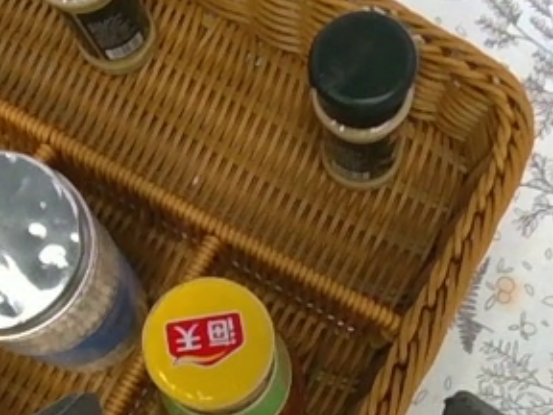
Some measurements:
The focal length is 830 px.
Camera distance of the point at column 248, row 241? Answer in meters. Round it.
~0.35 m.
Does the point at column 354, row 87 appear deeper in the image than the point at column 371, row 198?
No.
Where along the depth axis is the point at column 96, row 110, counting from the camera? Answer in meters. Round it.
~0.43 m.
